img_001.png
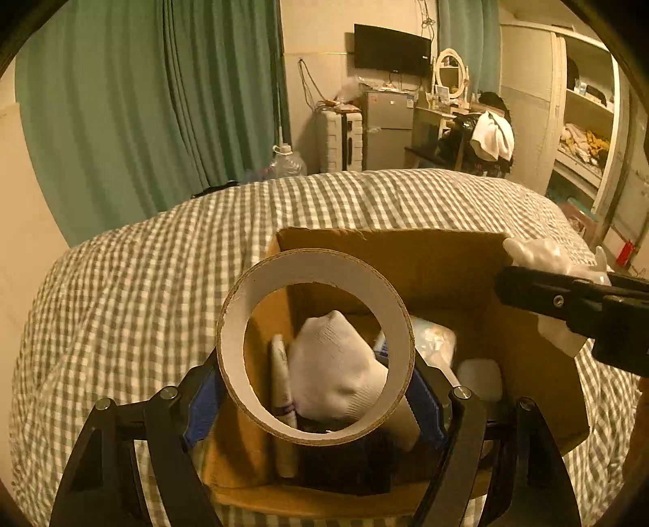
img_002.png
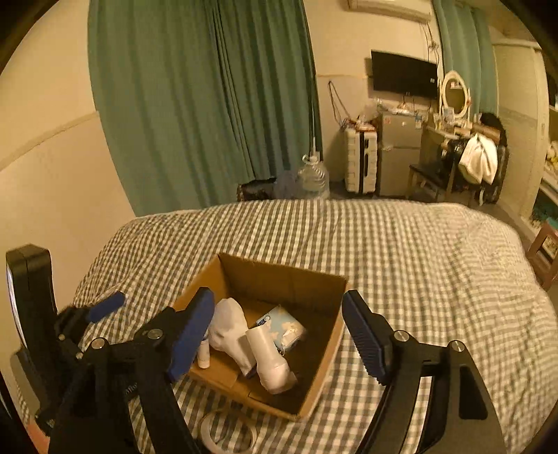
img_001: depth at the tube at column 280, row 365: 16.7 cm
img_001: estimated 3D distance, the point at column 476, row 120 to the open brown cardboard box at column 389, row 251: 140.1 cm
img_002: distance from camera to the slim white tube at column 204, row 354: 28.7 cm
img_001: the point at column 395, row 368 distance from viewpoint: 10.1 cm
